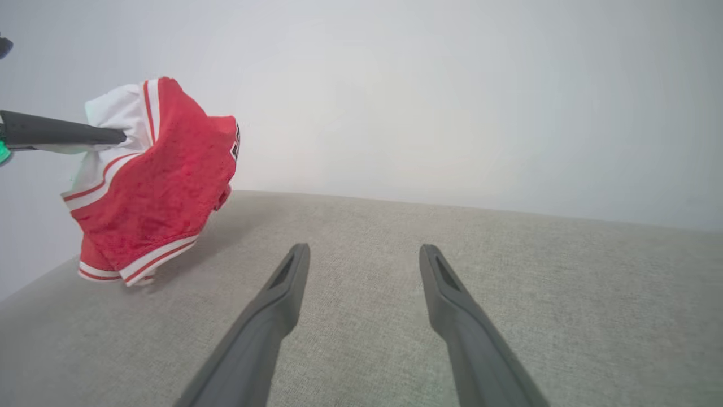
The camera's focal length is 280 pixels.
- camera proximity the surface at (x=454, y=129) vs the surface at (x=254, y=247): surface at (x=254, y=247)
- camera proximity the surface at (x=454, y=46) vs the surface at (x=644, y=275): surface at (x=644, y=275)
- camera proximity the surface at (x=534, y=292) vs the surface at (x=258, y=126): surface at (x=534, y=292)
